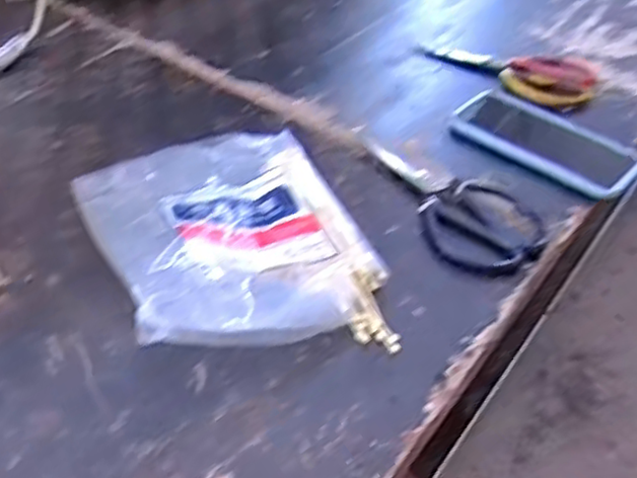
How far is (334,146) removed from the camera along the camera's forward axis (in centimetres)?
66.4

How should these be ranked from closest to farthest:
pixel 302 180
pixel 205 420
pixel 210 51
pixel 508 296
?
1. pixel 205 420
2. pixel 508 296
3. pixel 302 180
4. pixel 210 51

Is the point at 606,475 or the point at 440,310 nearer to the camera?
the point at 440,310

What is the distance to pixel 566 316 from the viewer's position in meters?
1.251

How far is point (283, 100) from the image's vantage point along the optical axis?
724 mm

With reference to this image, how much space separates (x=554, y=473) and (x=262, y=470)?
2.536 feet

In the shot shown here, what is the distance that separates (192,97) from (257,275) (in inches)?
11.05

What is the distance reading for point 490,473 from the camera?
1039mm

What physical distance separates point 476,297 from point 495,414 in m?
0.618

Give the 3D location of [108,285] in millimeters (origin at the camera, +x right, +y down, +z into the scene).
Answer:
(-161, 35, 512)

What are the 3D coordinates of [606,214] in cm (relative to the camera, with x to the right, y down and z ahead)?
(47.7, -4.1, 120.5)

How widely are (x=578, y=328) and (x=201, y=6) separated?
84.0 cm

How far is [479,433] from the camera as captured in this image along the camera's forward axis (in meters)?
1.070

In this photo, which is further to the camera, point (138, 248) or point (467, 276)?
point (467, 276)

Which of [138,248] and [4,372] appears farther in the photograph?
[138,248]

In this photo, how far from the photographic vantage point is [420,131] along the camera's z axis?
0.732 m

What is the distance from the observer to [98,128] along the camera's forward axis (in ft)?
2.149

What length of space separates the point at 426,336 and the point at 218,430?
0.168 m

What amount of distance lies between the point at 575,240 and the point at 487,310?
0.712m

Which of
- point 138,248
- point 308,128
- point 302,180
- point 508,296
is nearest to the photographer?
point 138,248

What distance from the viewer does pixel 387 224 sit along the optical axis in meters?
0.597

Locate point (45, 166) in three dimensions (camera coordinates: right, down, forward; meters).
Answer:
(-0.253, -0.067, 0.614)

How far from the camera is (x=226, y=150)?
2.057ft
